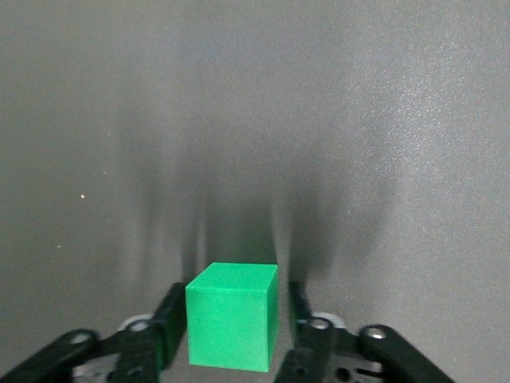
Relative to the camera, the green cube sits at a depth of 0.122 metres.
